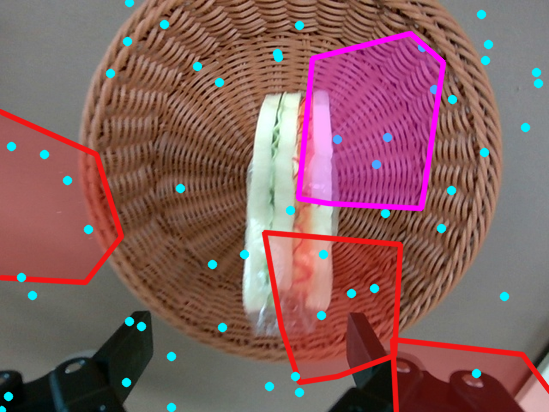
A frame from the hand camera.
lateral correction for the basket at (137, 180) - left
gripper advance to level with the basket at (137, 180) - 5 in
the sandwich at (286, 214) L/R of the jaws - right
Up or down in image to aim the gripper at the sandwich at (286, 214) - up
